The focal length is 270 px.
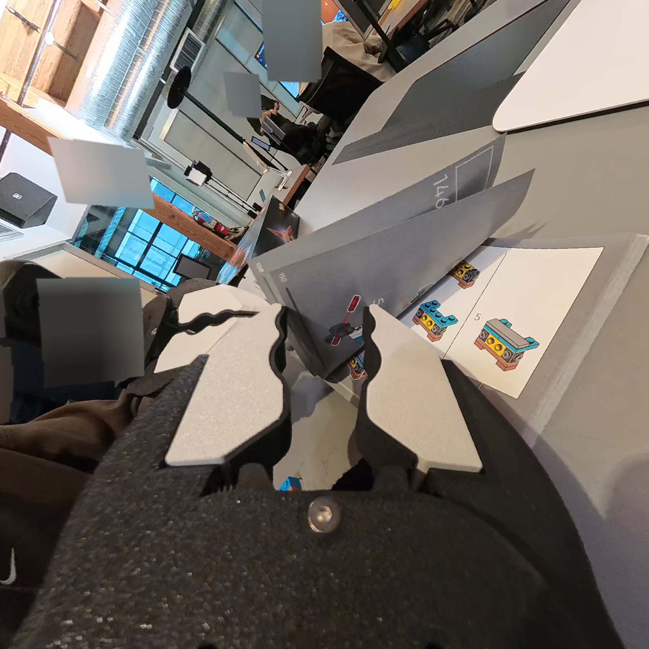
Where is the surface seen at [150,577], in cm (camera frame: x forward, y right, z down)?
(4.2, -2.7, 3.9)

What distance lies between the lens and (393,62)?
1748mm

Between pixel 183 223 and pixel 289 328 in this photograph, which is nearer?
pixel 289 328

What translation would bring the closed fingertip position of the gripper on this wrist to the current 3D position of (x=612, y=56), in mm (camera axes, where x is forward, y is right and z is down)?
(10, 163, -144)

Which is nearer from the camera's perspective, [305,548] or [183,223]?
[305,548]

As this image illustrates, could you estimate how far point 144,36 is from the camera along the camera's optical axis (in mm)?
3690

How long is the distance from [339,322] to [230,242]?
10.466ft

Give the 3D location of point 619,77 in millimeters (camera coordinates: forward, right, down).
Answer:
(144, 157, -131)

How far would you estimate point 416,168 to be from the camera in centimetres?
28.7

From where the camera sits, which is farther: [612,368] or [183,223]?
[183,223]

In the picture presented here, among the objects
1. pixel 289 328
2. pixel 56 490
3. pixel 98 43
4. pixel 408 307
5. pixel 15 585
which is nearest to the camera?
pixel 289 328

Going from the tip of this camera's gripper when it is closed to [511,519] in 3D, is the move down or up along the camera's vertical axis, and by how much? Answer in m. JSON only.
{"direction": "down", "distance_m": 0.047}

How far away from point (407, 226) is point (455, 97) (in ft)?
0.891

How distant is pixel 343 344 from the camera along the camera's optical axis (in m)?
0.162

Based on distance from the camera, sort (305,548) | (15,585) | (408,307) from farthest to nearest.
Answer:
1. (15,585)
2. (408,307)
3. (305,548)

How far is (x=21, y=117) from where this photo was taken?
6.941 feet

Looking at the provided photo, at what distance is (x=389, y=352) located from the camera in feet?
0.316

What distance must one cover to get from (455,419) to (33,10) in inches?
207.42

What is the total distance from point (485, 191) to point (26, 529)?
475mm

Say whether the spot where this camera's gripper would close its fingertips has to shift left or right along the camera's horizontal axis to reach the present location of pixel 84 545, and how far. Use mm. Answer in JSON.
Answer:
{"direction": "left", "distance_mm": 42}

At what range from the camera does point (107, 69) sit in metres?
3.317

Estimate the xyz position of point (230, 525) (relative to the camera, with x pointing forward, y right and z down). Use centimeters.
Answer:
(4.8, -1.7, 3.5)

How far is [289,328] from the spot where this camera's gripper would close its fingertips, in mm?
21

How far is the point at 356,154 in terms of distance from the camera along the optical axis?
498 millimetres

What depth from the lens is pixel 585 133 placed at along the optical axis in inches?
5.87

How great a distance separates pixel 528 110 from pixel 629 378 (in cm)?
19.4
